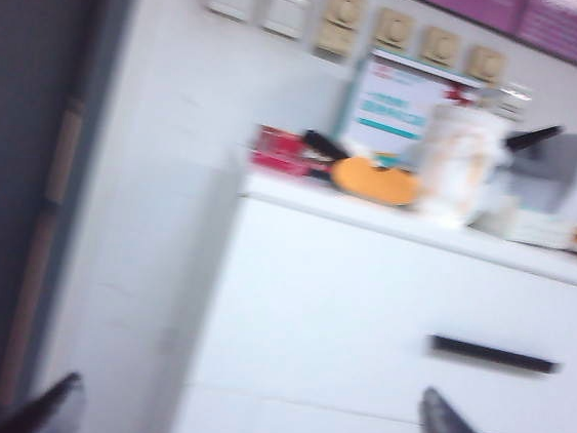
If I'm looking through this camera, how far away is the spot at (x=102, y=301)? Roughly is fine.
Approximately 44 in.
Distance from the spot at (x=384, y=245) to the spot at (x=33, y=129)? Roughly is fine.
My estimate is 30 in.
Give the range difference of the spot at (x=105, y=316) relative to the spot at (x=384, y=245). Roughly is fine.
The gap is 26 in.
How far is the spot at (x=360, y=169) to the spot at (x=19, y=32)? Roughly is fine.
Just about 26 in.
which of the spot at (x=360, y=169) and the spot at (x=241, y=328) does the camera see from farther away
It would be the spot at (x=360, y=169).
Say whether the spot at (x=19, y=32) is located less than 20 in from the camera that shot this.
no
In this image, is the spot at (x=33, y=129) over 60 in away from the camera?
no
